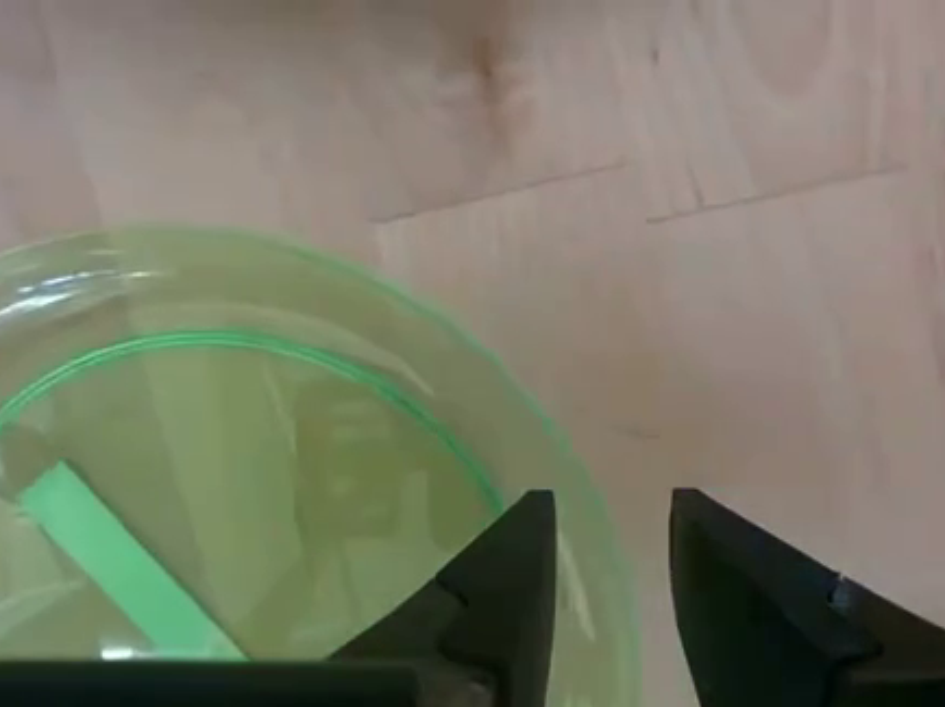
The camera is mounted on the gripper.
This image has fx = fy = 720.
**Question:** What is the fingertip distance to the lime strip @ (x=70, y=512)?
**Answer:** ~9.7 centimetres

